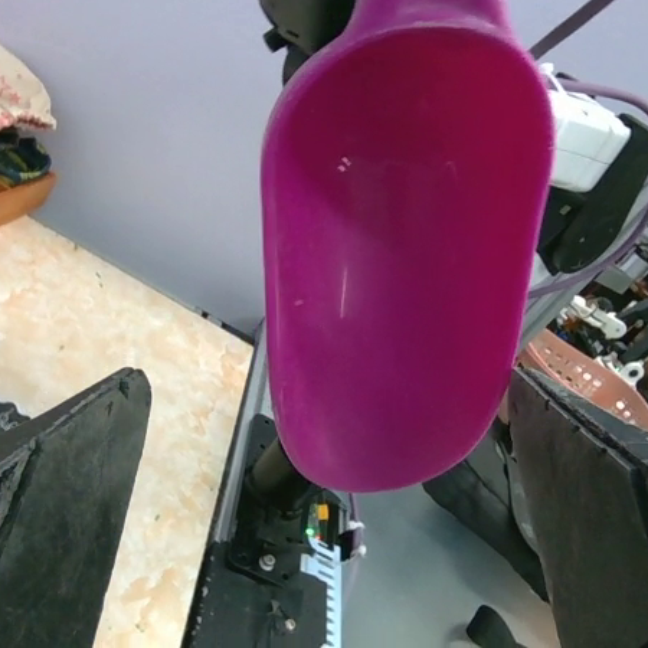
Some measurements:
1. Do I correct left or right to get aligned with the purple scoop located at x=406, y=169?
Right, that's it.
